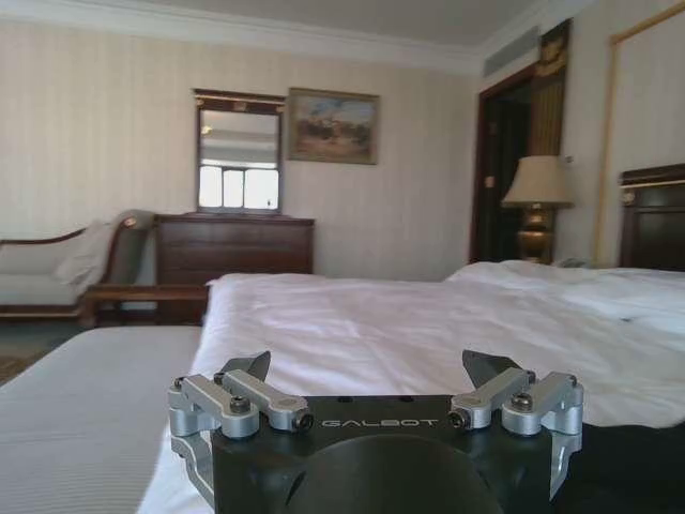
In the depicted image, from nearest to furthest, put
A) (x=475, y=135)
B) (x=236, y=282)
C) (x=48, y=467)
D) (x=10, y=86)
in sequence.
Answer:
(x=48, y=467), (x=236, y=282), (x=10, y=86), (x=475, y=135)

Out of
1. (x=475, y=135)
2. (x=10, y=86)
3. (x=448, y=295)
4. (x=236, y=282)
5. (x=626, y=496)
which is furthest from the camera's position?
(x=475, y=135)

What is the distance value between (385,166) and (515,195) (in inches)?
54.99

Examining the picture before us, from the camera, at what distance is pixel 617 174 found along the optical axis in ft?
7.970

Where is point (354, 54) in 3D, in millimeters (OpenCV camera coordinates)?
(83, -1829, 3676)

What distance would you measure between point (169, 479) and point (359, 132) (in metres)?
3.621

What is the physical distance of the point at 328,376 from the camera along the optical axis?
65.0 cm

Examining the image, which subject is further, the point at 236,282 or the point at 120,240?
the point at 120,240

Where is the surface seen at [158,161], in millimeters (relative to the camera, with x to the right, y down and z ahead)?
(-1514, -828, 3411)

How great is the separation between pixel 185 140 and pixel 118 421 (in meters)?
3.040

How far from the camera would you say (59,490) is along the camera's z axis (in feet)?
2.032

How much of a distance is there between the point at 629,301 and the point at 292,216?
2.864 m

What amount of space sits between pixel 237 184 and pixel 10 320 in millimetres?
1830

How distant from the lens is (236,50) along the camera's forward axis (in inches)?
136.38

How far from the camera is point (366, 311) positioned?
1105 millimetres

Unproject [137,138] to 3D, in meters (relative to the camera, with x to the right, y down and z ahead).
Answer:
(-1.668, -0.998, 3.363)

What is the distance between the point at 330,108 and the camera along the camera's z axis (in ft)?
12.016

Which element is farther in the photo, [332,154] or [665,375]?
[332,154]

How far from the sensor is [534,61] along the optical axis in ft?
10.344

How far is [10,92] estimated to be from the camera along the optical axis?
314.3 cm

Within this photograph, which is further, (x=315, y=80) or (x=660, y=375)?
(x=315, y=80)

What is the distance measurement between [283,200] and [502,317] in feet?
9.217

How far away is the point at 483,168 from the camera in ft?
12.738
